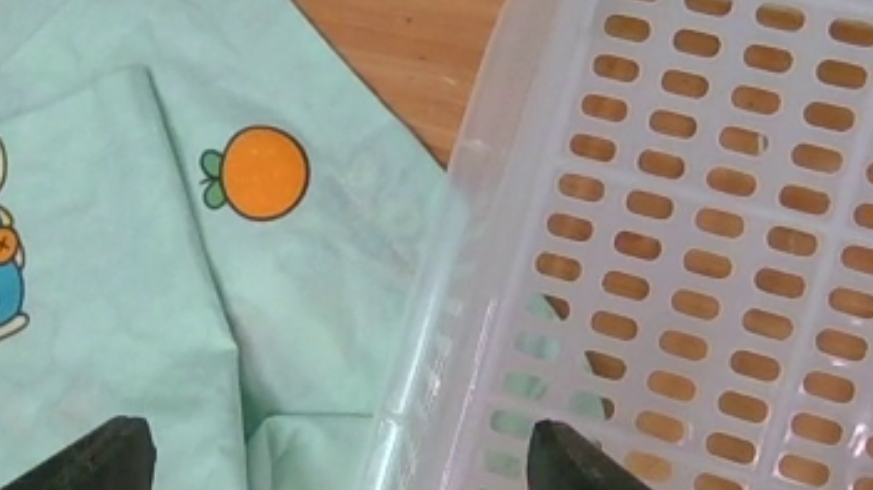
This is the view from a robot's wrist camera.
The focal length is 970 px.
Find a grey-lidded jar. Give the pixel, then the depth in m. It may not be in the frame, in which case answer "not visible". not visible
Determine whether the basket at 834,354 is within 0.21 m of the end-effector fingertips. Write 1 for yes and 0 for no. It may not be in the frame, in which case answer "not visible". 1
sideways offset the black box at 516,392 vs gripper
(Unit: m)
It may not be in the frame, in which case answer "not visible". not visible
